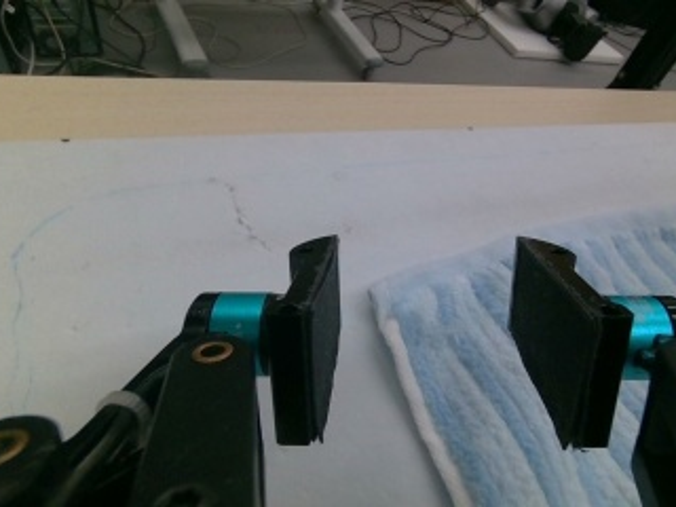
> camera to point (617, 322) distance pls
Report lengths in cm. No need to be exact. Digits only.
7
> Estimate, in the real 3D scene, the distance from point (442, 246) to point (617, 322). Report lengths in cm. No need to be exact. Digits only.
13
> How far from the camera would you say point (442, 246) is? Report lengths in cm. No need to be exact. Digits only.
19
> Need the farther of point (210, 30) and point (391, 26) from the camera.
point (391, 26)
